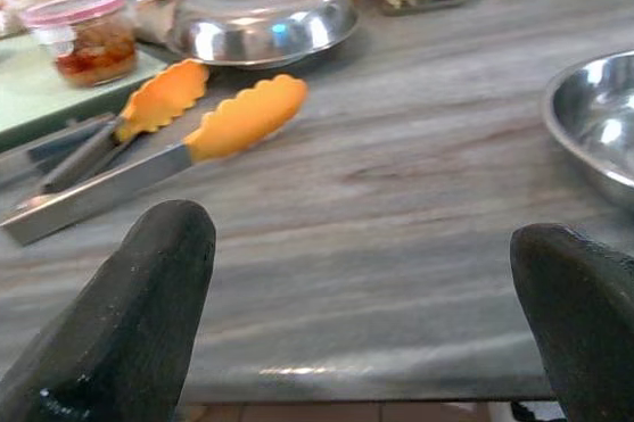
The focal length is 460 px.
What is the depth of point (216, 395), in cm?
16.6
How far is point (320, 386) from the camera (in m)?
0.16
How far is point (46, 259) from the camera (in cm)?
23.2
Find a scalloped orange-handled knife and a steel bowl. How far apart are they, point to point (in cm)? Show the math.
Scalloped orange-handled knife: pixel (244, 120), depth ~ 28.1 cm
Steel bowl: pixel (248, 18), depth ~ 35.9 cm
Gap in the image plane ~ 9.5 cm
Depth gap = 35.9 - 28.1 = 7.8 cm
Straight-line distance = sqrt(gap in the image plane**2 + depth gap**2) = sqrt(9.5**2 + 7.8**2) = 12.3 cm
